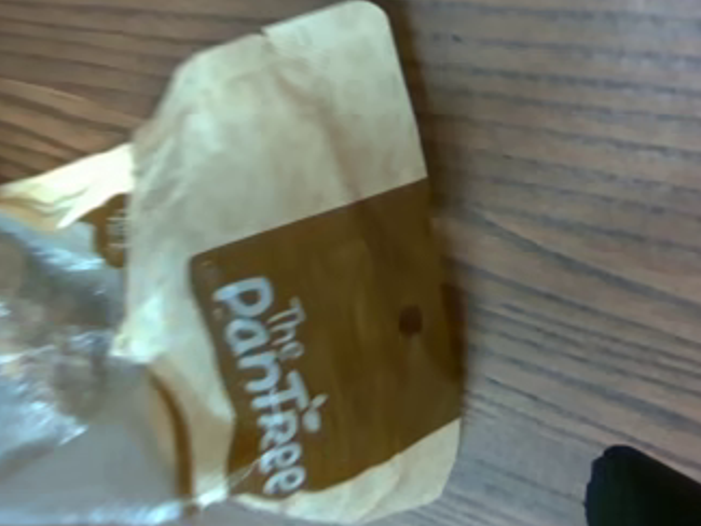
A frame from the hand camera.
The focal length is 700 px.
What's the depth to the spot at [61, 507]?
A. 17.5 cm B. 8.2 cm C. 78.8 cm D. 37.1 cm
A
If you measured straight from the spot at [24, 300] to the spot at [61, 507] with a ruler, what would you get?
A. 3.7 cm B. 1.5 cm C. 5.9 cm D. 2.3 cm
C
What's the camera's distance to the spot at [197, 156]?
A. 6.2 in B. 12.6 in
A
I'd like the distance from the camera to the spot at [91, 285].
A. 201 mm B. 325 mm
A
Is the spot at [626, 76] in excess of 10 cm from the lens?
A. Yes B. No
A
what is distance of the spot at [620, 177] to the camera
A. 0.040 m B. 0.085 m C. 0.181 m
C
